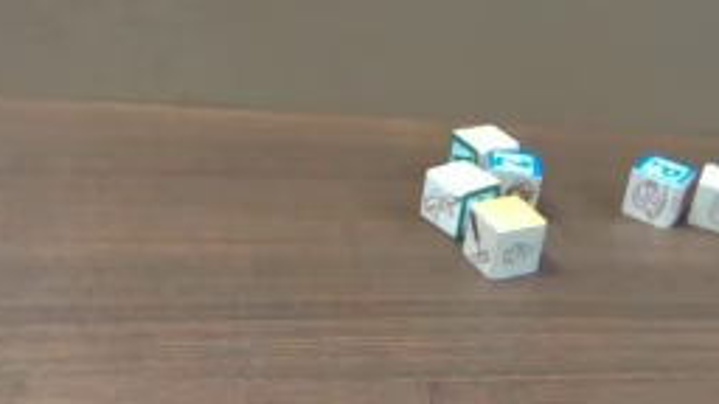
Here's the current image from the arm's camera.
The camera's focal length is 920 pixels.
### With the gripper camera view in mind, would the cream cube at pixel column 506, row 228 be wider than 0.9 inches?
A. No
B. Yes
B. Yes

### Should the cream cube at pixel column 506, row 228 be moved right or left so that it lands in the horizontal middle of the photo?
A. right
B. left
B. left

